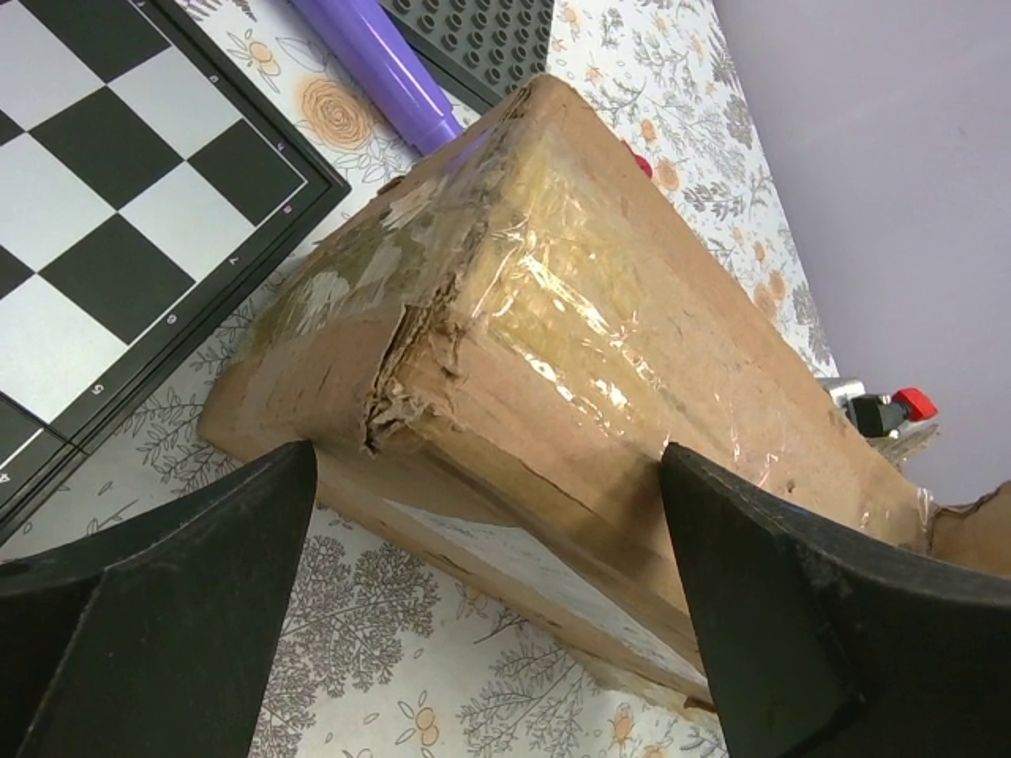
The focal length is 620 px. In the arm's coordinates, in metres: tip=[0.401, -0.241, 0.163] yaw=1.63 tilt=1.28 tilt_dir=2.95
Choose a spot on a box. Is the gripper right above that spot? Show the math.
Box: at (490, 354)
Going straight down, the gripper lands at: (487, 459)
Gap right in the image ≈ -0.024 m
Gap up in the image ≈ 0.011 m
Image right, in the arm's axes = (cos(yaw), sin(yaw)) = (cos(1.63), sin(1.63)) = (-0.059, 0.998)
Image up, in the arm's axes = (-sin(yaw), cos(yaw)) = (-0.998, -0.059)
Move = gap right × image right + gap up × image up = -0.024 × (-0.059, 0.998) + 0.011 × (-0.998, -0.059) = (-0.010, -0.025) m
New position = tip + move = (0.401, -0.241) + (-0.010, -0.025) = (0.391, -0.266) m
Distance to move = √((-0.010)² + (-0.025)²) = 0.027 m
Lined up (within 0.02 m)? 0.027 ≥ 0.02, so no
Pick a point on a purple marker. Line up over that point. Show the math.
Purple marker: at (356, 30)
Going straight down, the gripper lands at: (487, 459)
Gap right in the image ≈ 0.003 m
Gap up in the image ≈ 0.227 m
Image right, in the arm's axes = (cos(yaw), sin(yaw)) = (cos(1.63), sin(1.63)) = (-0.059, 0.998)
Image up, in the arm's axes = (-sin(yaw), cos(yaw)) = (-0.998, -0.059)
Move = gap right × image right + gap up × image up = 0.003 × (-0.059, 0.998) + 0.227 × (-0.998, -0.059) = (-0.227, -0.010) m
New position = tip + move = (0.401, -0.241) + (-0.227, -0.010) = (0.174, -0.251) m
Distance to move = √((-0.227)² + (-0.010)²) = 0.227 m
Lined up to begin with (within 0.02 m)? 0.227 ≥ 0.02, so no
